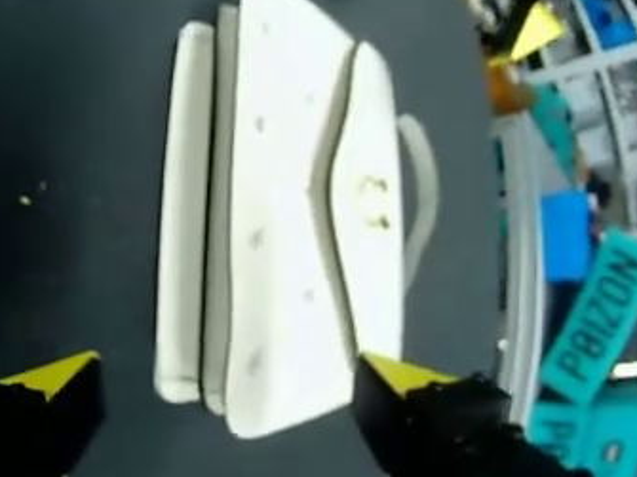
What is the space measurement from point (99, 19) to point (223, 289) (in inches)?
5.73

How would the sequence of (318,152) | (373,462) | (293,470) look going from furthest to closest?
(373,462) → (293,470) → (318,152)

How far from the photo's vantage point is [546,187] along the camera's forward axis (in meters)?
0.903

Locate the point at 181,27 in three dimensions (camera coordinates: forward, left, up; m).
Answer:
(0.191, 0.071, 0.116)

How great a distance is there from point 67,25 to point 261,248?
0.460 feet

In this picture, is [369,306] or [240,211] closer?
[240,211]

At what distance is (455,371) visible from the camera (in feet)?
1.319

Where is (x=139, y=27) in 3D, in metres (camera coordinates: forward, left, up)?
(0.172, 0.088, 0.109)

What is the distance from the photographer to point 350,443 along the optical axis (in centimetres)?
27.2

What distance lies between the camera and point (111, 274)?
0.520ft

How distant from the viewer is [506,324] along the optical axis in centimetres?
84.5

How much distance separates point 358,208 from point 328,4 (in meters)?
0.198

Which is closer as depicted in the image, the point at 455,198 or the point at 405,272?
the point at 405,272

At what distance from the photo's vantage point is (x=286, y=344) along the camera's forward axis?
15.7cm

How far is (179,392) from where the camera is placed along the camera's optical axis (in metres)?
0.177

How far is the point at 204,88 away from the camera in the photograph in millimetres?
191

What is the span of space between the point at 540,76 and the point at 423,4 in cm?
255.8

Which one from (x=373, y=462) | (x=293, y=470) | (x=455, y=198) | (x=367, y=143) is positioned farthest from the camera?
(x=455, y=198)

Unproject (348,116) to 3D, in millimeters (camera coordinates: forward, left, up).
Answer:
(192, -16, 59)

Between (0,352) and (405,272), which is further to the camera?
(405,272)

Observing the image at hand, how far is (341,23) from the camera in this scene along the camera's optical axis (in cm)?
29.9

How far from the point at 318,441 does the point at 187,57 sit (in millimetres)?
248

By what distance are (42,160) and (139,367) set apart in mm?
103
